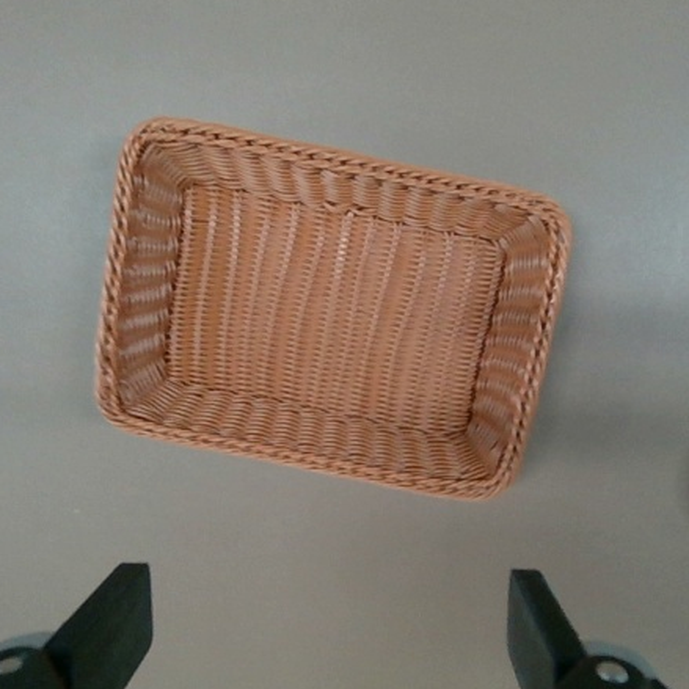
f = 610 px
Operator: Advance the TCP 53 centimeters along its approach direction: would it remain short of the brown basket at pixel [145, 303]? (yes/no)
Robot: No
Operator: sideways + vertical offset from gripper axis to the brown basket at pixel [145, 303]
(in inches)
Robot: 6.9 inches to the left; 3.5 inches up
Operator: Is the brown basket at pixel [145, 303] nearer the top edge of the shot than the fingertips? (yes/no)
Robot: Yes
